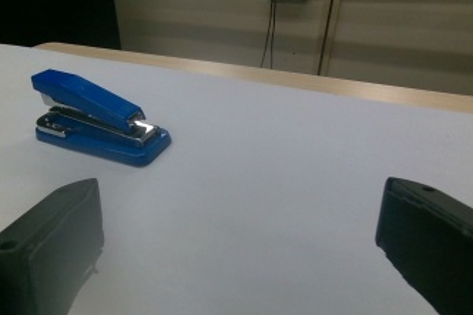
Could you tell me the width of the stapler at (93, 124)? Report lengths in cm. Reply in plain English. About 5.6 centimetres, judging by the image.
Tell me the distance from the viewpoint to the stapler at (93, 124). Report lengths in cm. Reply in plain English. The depth is 27.5 centimetres.
